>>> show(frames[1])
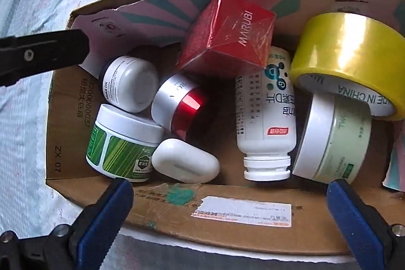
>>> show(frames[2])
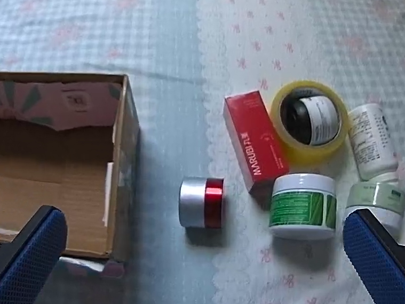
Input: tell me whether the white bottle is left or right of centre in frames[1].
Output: Right
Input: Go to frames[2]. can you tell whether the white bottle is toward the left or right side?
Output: Right
